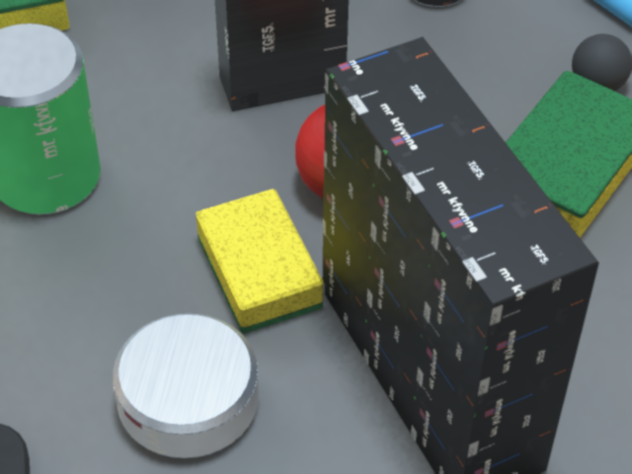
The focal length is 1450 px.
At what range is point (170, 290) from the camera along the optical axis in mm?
931

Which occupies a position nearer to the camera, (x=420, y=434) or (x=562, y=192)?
(x=420, y=434)

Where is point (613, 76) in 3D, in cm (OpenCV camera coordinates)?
(20.9, -11.2, 101.7)

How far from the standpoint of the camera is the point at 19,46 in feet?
3.00

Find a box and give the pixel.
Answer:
(448, 265)

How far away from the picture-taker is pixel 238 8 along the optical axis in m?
0.96

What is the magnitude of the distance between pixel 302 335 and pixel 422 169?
0.21 meters

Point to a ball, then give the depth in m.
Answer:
[603, 60], 1.014 m

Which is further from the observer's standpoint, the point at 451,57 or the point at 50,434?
the point at 451,57

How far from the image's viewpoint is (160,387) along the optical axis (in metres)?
0.84

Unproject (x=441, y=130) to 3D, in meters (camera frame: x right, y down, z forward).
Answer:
(0.065, -0.055, 0.750)

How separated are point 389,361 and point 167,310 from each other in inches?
6.13

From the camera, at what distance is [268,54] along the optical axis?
999mm

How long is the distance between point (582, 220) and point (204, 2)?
13.68 inches

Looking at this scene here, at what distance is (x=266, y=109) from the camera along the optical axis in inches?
40.72

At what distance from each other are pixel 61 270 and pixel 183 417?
16.4cm

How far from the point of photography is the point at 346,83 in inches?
30.39

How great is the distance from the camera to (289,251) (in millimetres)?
916

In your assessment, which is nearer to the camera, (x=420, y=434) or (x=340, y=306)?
(x=420, y=434)
